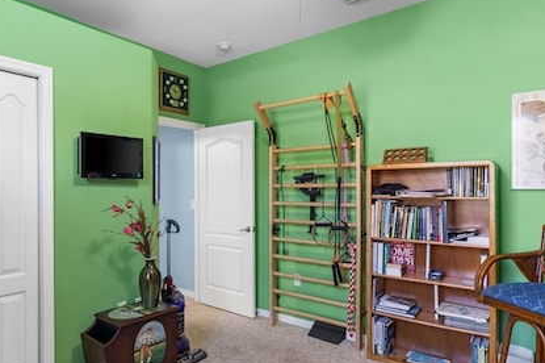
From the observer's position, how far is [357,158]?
3108mm

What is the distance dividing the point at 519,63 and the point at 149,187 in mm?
2806

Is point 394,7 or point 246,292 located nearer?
point 394,7

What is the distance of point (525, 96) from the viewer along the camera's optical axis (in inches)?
102

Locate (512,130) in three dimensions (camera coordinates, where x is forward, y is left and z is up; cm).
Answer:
(263, -166, 35)

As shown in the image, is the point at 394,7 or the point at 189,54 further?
the point at 189,54

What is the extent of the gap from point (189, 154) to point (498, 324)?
351 cm

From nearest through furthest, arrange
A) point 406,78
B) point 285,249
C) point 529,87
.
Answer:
point 529,87 → point 406,78 → point 285,249

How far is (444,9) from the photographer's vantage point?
2.92 meters

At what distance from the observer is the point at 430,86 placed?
2.97 m

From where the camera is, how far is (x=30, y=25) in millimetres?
2092

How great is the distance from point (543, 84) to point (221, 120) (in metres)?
2.91

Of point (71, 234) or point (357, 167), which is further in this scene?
point (357, 167)

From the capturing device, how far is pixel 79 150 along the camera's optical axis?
2255 millimetres

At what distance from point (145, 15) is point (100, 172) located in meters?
1.51

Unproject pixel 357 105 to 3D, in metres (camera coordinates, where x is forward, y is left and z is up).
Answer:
(3.29, -0.75, 0.67)

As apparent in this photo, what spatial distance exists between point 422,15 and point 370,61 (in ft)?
1.62

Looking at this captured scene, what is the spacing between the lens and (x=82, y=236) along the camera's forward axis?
2.29 meters

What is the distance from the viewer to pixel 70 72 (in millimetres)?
2268

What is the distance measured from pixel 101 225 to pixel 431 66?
2797 mm

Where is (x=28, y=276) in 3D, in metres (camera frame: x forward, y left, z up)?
(2.08, 1.52, -0.59)

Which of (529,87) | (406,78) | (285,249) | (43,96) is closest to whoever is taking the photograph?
(43,96)

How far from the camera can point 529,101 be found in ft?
8.49
